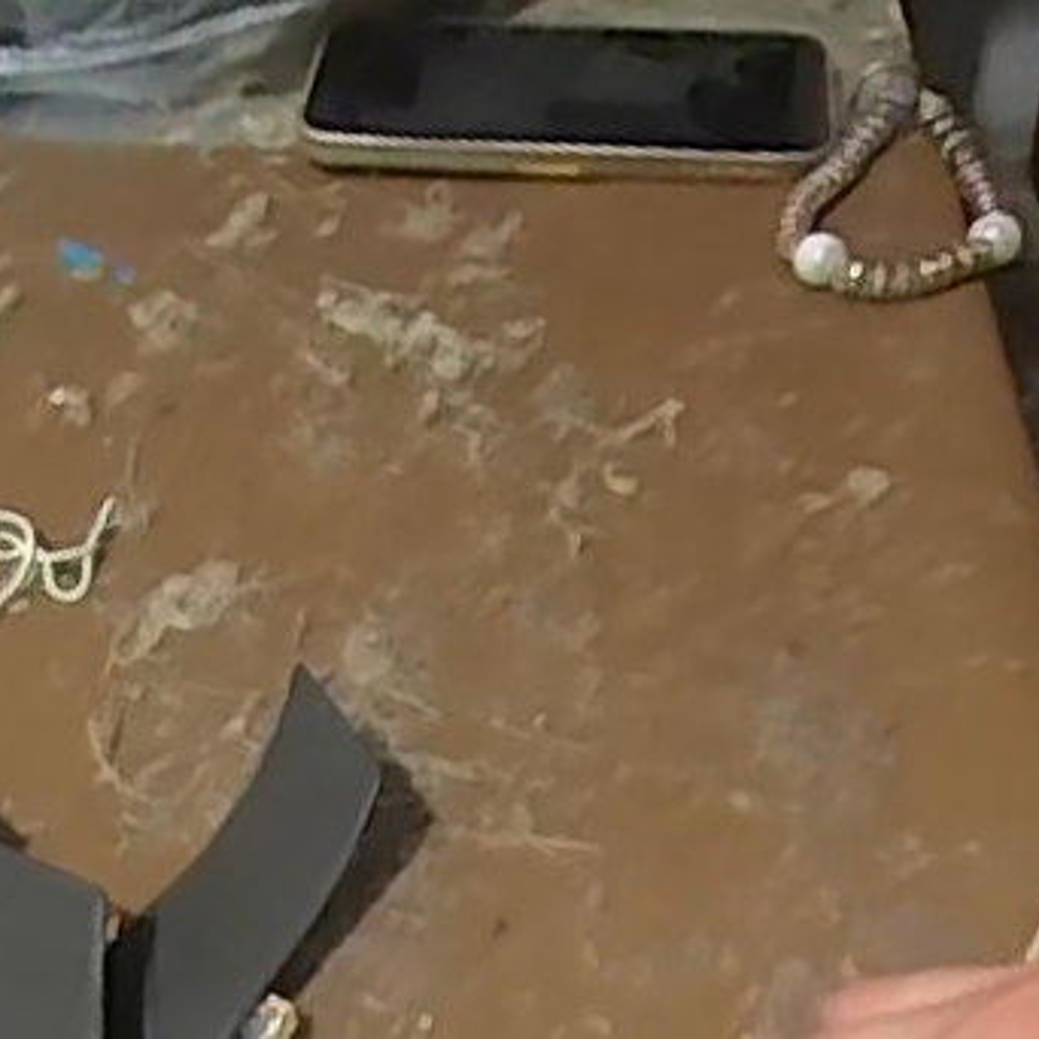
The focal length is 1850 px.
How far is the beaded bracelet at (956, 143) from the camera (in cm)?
51.6
